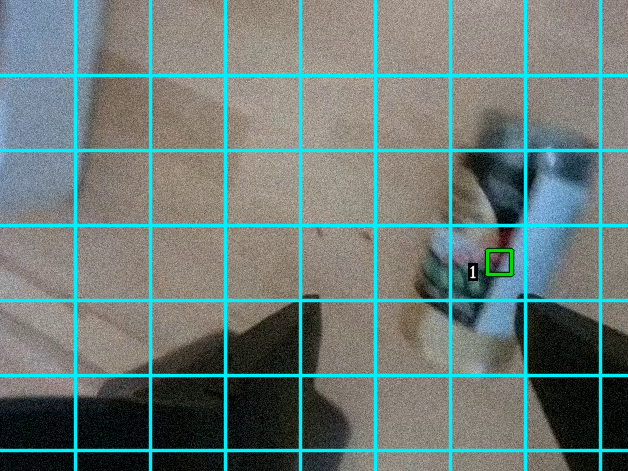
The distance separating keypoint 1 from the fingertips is 78 mm.
